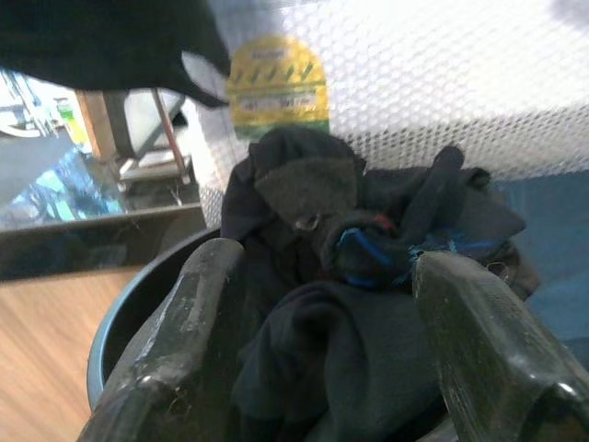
Find the depth of the spot at pixel x=249, y=122.

about 0.300 m

Find the depth of the spot at pixel x=433, y=68.

about 0.271 m

Find the depth of the spot at pixel x=285, y=416.

about 0.207 m

